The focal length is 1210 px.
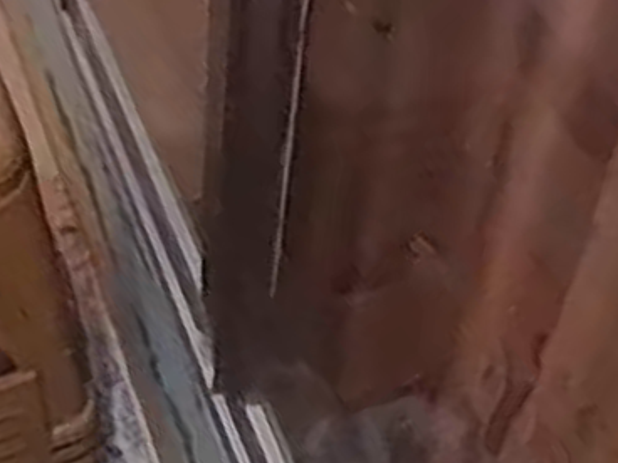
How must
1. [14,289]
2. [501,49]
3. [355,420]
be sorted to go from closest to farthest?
[501,49] → [14,289] → [355,420]

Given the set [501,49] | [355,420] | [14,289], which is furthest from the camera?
[355,420]

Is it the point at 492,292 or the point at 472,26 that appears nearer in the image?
the point at 472,26

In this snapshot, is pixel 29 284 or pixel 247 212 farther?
pixel 29 284

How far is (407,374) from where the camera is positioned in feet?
5.403

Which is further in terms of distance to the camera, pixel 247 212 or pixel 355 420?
pixel 355 420

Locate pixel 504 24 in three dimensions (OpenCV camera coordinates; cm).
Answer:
(17.4, -18.5, 108.5)

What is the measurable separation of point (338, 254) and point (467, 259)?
0.570ft

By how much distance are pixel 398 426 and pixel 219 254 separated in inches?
20.86

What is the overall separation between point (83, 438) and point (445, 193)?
21.94 inches

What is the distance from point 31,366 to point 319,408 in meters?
0.455

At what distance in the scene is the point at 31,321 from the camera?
1370 millimetres

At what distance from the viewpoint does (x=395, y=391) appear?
1663mm

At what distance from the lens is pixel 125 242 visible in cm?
165.1

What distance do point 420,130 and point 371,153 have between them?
0.196 ft

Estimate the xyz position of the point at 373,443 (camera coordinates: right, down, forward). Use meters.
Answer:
(0.088, 0.290, 1.664)

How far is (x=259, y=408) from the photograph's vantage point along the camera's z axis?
124.3 centimetres

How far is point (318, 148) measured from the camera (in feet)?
4.401

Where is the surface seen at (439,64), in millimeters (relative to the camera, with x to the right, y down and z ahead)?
(134, -173, 1257)

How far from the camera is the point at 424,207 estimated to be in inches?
54.77

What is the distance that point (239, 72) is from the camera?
1.052 metres

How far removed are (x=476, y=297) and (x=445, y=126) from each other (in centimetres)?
29.9

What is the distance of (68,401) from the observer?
146.0cm
